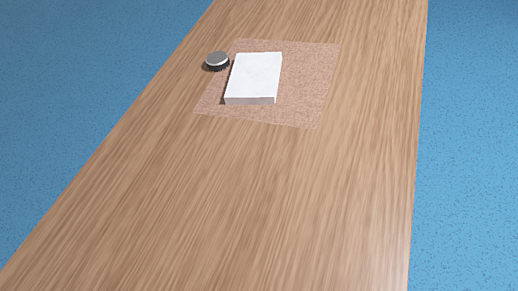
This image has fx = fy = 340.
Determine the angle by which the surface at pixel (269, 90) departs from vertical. Around 90°
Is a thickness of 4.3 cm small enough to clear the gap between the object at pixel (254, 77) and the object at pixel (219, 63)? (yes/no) No
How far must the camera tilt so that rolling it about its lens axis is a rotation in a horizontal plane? Around 41°
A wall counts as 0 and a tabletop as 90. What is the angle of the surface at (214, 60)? Around 88°
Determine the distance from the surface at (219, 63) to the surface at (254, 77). Around 15.6 cm
